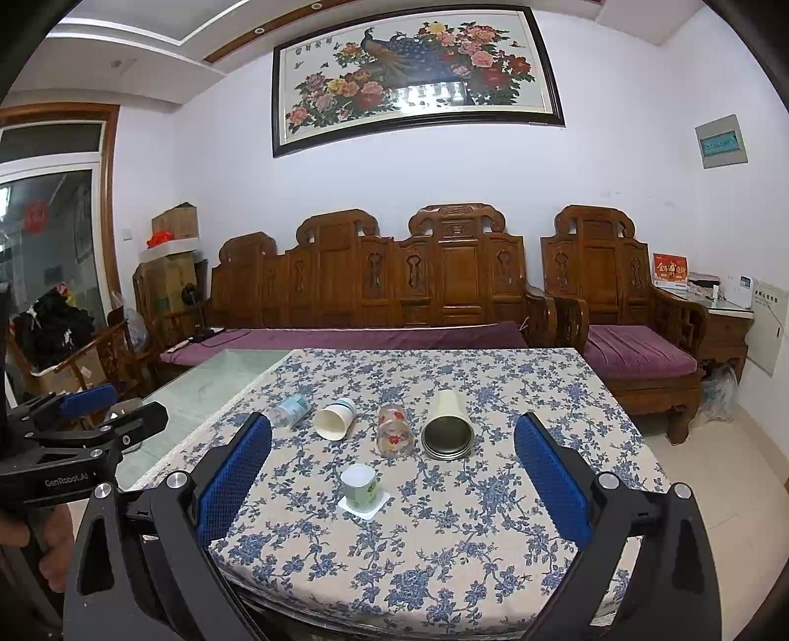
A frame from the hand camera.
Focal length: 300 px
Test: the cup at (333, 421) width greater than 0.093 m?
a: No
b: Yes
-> a
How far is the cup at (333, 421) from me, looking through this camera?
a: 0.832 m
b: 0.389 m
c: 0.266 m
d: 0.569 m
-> d
